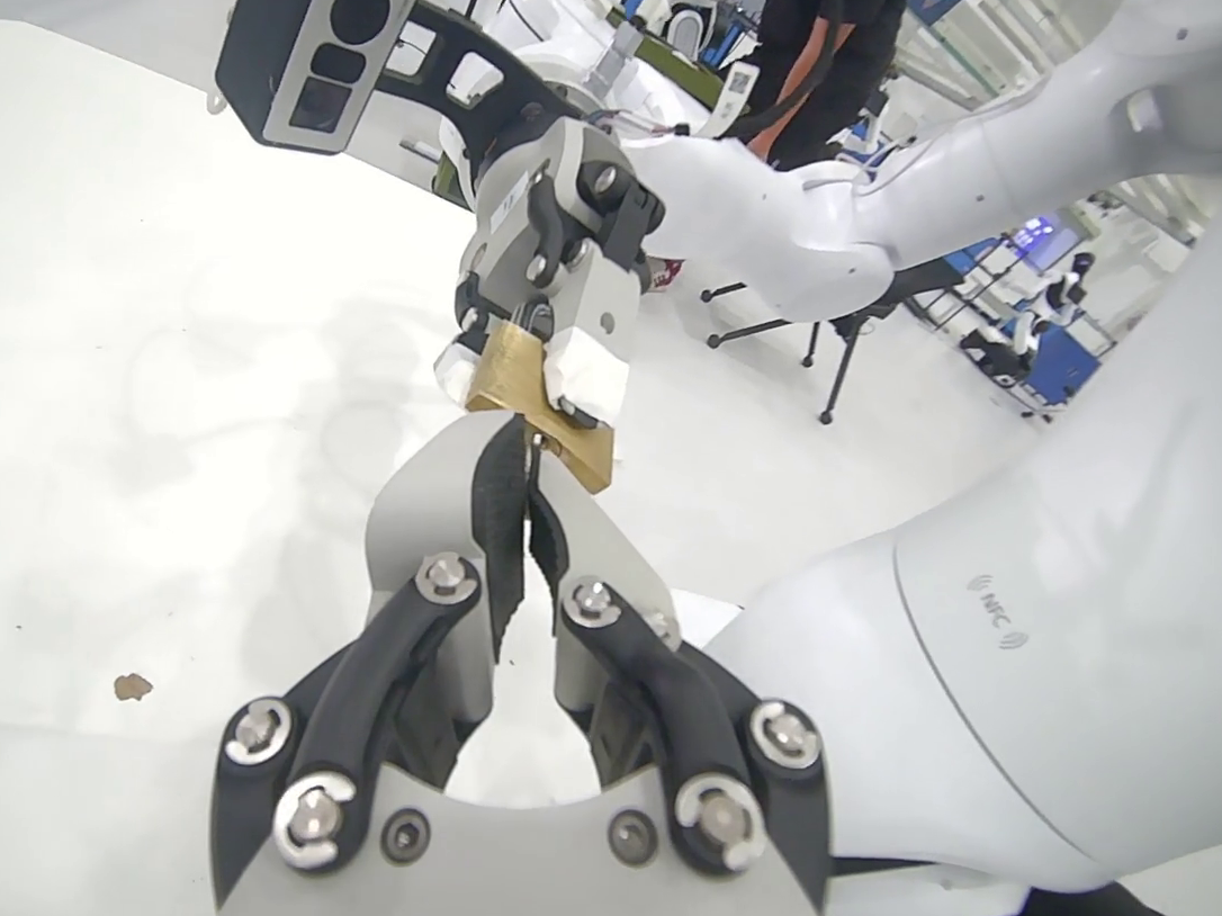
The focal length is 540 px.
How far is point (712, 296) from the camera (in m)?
2.70
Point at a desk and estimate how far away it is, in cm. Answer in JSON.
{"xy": [75, 307], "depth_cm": 31.6}
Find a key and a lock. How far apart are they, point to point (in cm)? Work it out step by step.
Key: pixel (533, 461), depth: about 12.5 cm
Lock: pixel (528, 391), depth: about 14.0 cm
Difference across the image: about 1.8 cm
Depth difference = 14.0 - 12.5 = 1.5 cm
Distance = sqrt(difference across the image^2 + depth difference^2) = sqrt(1.8^2 + 1.5^2) = 2.3 cm
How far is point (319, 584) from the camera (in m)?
0.29
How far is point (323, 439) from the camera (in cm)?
34.7
